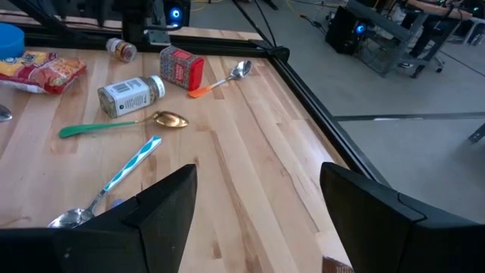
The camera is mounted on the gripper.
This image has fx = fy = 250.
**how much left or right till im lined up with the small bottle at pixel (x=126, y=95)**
Left by 20.7 centimetres

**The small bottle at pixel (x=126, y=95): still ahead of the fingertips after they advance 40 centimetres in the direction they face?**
No

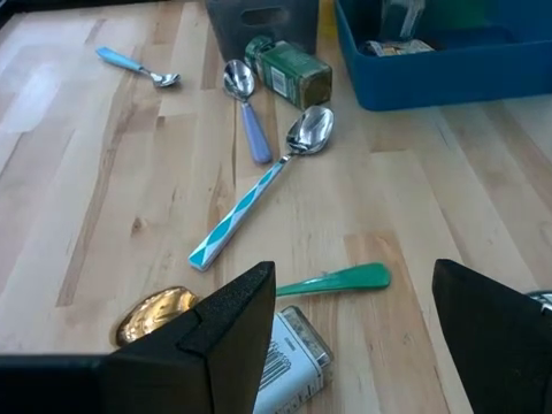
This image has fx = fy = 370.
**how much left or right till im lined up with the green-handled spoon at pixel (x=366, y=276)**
Right by 2.2 centimetres

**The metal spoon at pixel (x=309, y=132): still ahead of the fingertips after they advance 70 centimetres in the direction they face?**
No

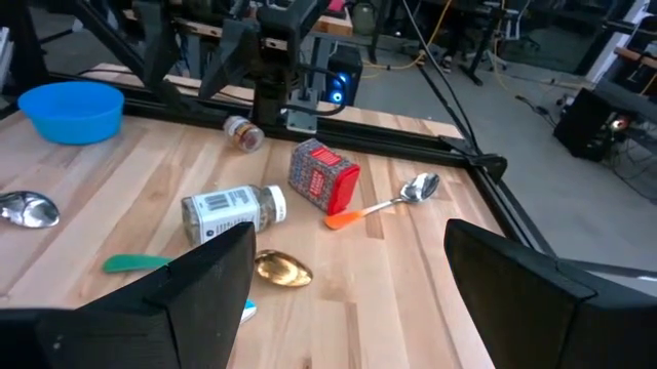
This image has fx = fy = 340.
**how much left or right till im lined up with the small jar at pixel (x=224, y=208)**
Left by 11.9 centimetres

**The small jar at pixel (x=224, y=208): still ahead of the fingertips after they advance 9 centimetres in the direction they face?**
Yes

